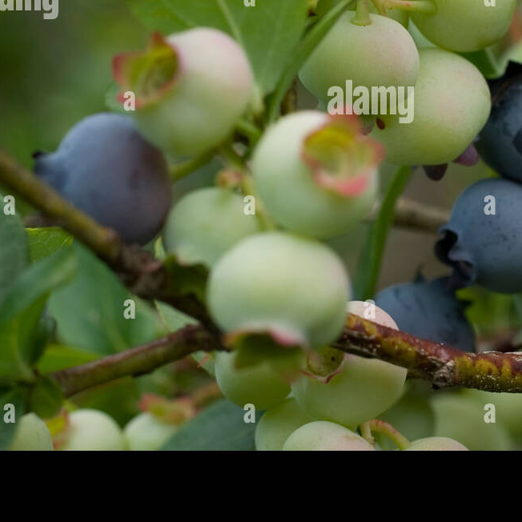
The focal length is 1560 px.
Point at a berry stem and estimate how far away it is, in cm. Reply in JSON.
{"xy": [398, 3], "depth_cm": 16.1}
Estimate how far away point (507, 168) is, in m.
0.185
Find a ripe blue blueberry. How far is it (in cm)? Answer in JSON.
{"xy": [110, 175], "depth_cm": 13.8}
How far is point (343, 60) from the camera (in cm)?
15.5
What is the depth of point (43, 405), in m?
0.149
